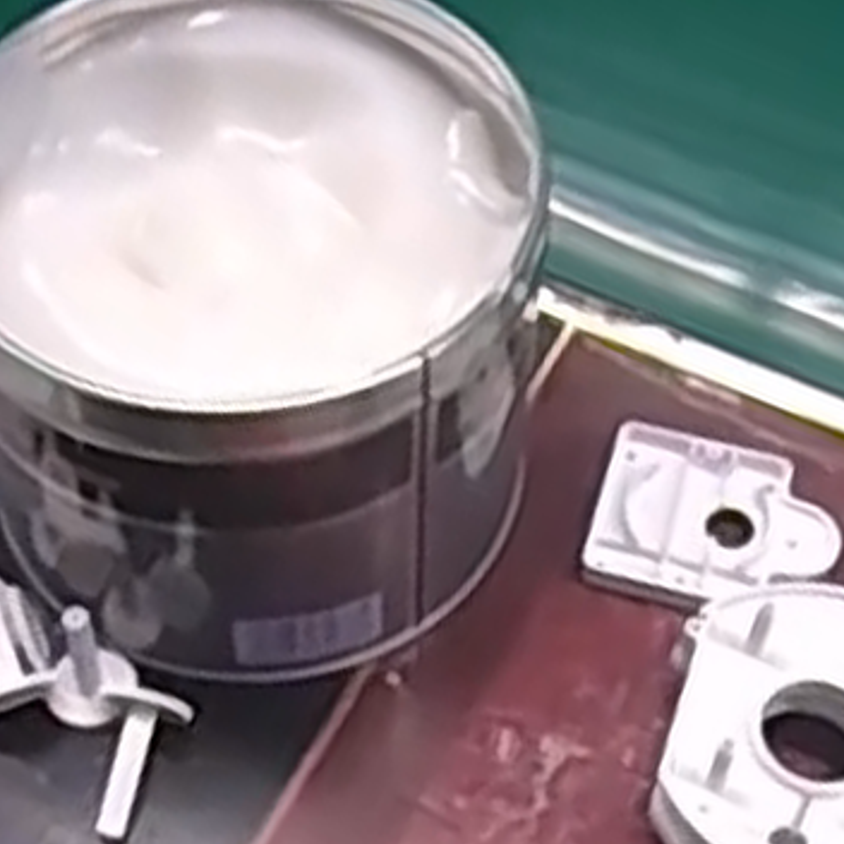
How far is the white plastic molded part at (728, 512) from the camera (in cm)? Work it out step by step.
Edges: (597, 493), (842, 552)
Actual size ≈ 6.0 cm
Apparent size = √((842 - 597)² + (552 - 493)²) = 252 px
Focal length ≈ 1910 px
Distance = focal length · actual size / apparent size = 1910 · 6.0 / 252 = 45.5 cm
